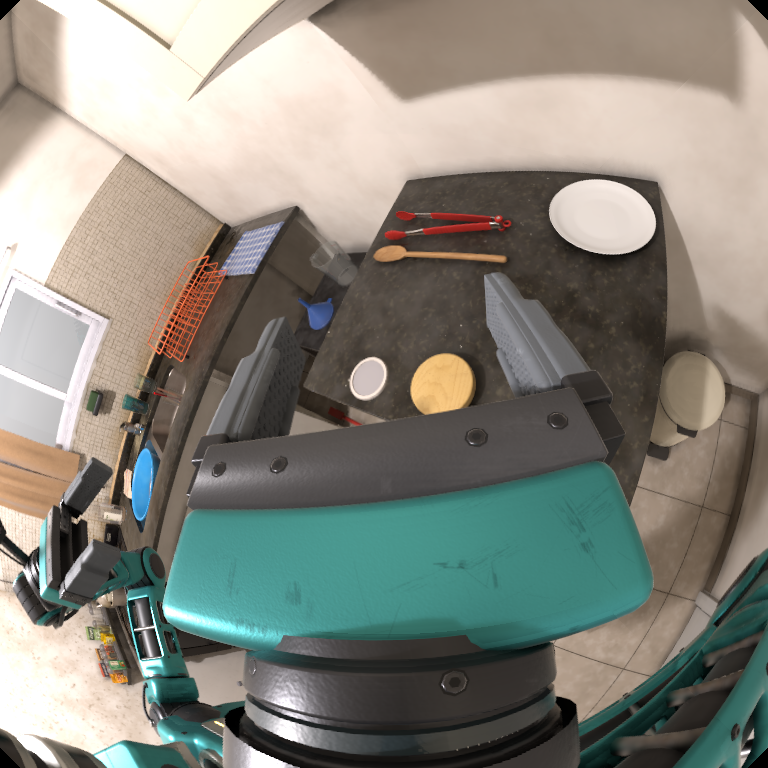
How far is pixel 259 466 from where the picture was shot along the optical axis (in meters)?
0.068

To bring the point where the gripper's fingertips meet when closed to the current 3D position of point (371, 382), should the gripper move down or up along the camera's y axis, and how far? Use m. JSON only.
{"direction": "down", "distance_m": 0.029}

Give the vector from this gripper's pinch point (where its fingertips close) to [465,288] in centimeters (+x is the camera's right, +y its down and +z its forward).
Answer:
(14.0, -13.5, 37.6)

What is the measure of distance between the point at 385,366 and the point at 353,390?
0.074 metres

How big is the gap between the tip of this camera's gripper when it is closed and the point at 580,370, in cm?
9.4

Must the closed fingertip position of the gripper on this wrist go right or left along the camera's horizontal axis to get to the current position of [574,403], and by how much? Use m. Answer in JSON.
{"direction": "right", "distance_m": 0.039}

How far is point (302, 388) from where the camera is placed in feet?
6.584

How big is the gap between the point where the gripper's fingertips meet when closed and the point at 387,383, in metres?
0.397

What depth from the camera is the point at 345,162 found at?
0.737m

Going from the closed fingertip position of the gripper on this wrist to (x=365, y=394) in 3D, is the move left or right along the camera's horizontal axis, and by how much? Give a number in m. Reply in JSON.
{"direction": "left", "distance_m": 0.034}

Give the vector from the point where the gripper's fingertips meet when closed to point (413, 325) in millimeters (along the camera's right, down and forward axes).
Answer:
(51, -72, 408)

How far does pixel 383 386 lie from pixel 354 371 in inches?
2.95

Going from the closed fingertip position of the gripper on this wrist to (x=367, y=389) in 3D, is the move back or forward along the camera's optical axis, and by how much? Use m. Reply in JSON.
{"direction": "forward", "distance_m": 0.411}

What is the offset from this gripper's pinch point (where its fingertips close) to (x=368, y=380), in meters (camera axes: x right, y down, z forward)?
(-0.029, 0.025, 0.416)

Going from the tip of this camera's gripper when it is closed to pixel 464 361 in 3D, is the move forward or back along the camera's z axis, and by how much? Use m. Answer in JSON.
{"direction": "forward", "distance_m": 0.306}

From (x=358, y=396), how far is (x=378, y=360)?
7.3 cm

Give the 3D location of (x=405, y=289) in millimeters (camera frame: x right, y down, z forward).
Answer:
(42, -183, 598)

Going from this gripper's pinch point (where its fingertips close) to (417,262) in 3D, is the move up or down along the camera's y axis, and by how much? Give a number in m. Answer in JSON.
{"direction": "up", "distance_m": 0.212}

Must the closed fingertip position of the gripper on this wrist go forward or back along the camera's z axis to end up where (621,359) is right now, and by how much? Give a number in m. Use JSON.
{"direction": "forward", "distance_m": 0.203}

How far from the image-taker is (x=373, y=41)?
34.4cm
